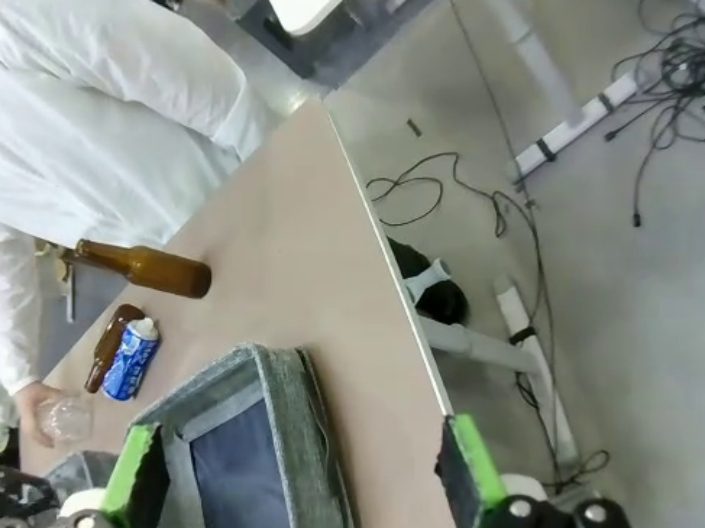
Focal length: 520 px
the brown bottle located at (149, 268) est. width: 2.0 inches
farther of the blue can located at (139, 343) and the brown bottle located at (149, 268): the blue can
